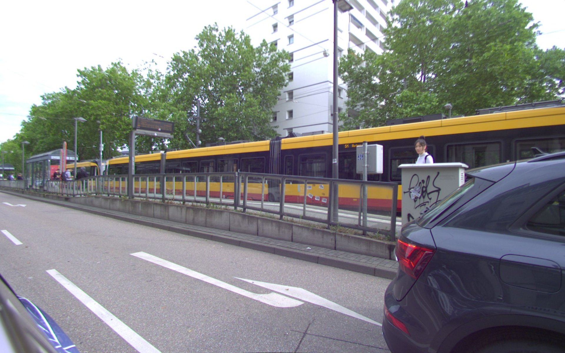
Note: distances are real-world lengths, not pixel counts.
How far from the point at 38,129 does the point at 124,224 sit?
6473cm

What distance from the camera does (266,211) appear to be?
6545 millimetres

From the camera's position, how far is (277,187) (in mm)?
14065

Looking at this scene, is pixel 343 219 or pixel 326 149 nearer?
pixel 343 219

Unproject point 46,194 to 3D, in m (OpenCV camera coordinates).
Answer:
(-16.71, 1.29, 21.22)

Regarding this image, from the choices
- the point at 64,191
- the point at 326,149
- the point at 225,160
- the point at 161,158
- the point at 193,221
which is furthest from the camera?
the point at 161,158

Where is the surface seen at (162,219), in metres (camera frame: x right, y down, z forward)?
(-3.71, 1.36, 9.42)

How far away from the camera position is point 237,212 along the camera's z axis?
710cm

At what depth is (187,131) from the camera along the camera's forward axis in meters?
41.3

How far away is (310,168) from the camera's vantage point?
612 inches

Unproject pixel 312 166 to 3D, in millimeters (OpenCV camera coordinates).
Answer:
(1804, -483, 15551)

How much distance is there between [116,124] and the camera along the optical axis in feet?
138

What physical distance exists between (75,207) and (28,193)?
1429cm

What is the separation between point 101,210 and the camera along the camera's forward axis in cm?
1264

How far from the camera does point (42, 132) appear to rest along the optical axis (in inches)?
2228

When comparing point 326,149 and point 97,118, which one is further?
point 97,118

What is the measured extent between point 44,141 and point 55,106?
315 inches

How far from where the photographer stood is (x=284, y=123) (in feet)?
145

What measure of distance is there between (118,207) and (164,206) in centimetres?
370

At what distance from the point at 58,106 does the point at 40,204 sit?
40596 mm

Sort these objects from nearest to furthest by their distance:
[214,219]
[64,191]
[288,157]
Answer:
[214,219], [288,157], [64,191]

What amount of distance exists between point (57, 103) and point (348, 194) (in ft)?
192

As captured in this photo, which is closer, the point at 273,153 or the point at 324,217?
the point at 324,217
